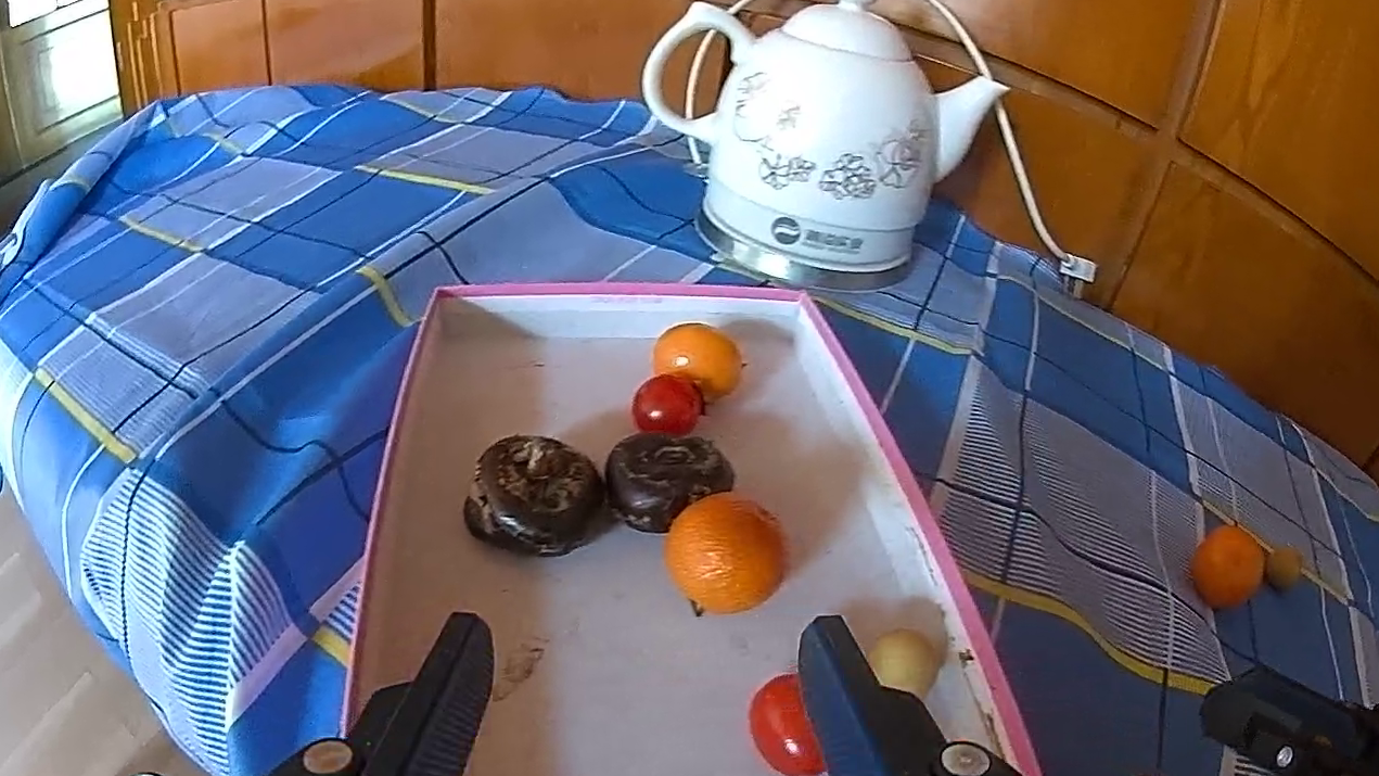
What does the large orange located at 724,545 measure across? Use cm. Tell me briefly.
3.7 centimetres or so.
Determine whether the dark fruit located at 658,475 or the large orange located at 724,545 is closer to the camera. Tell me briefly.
the large orange
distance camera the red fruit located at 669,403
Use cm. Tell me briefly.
Around 26.8 centimetres.
